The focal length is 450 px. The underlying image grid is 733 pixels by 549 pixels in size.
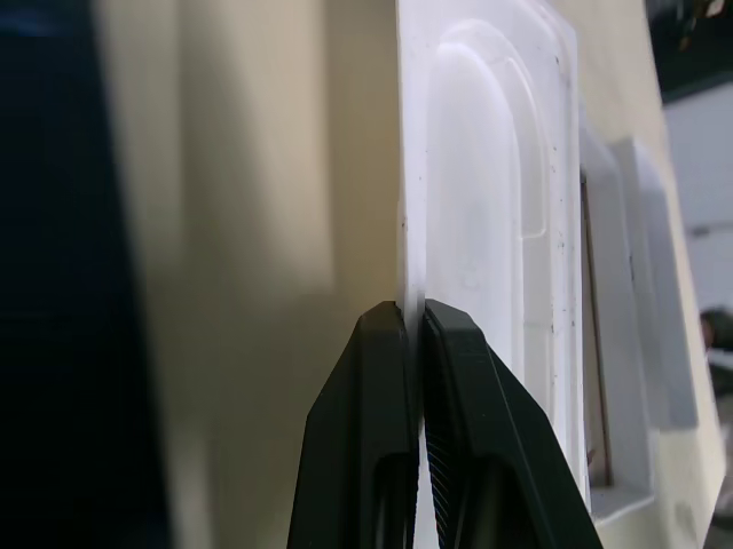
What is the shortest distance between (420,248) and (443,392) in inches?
1.31

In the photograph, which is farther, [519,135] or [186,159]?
[519,135]

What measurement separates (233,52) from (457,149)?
70mm

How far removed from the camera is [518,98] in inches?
6.12

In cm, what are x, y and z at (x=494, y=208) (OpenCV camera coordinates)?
(4.2, -2.2, 14.8)

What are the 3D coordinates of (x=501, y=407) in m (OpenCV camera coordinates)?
(0.019, 0.019, 0.065)

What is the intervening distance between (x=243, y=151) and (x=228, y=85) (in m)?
0.018

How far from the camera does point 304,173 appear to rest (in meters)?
0.131

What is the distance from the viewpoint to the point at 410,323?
85mm

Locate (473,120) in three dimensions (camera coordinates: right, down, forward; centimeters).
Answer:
(3.4, -5.0, 14.4)

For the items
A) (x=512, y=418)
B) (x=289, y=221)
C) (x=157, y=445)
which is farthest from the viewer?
(x=289, y=221)

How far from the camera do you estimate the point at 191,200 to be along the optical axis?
10.4 centimetres

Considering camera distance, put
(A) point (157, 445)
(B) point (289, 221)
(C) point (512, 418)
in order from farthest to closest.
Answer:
(B) point (289, 221)
(A) point (157, 445)
(C) point (512, 418)

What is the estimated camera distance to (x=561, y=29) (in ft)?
0.525

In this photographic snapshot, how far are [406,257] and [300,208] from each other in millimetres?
48

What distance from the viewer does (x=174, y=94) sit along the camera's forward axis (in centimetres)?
10.6

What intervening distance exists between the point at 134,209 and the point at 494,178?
0.355ft

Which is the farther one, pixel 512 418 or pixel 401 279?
pixel 401 279

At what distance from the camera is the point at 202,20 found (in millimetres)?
114

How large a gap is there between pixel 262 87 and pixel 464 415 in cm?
10.5

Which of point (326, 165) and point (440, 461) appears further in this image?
point (326, 165)

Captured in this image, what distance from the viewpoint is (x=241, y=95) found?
120 mm

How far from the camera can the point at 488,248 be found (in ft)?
0.474
